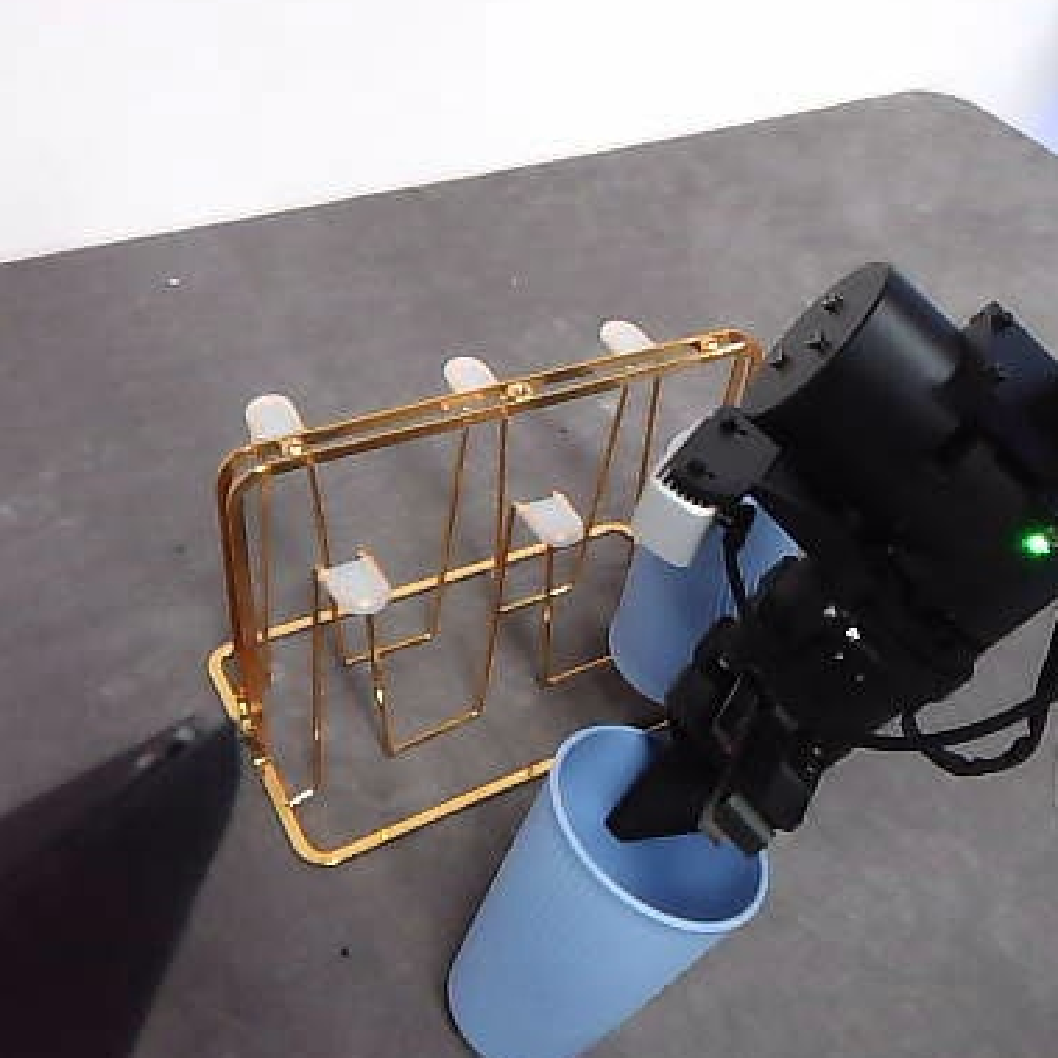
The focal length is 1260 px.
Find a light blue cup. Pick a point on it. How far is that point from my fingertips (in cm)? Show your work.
Where the fingertips would meet: at (651, 800), depth ≈ 12.3 cm
Light blue cup: at (593, 919), depth ≈ 38.7 cm
Ahead = object depth - fingertip depth = 38.7 - 12.3 = 26.4 cm
Right of the fingertips ≈ -1.6 cm
Down from the fingertips ≈ 10.0 cm
Straight-line distance = √(ahead² + right² + down²) = √(26.4² + (-1.6)² + 10.0²) = 28.3 cm
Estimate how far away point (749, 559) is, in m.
0.463
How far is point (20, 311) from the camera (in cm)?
75.2
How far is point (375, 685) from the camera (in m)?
0.552
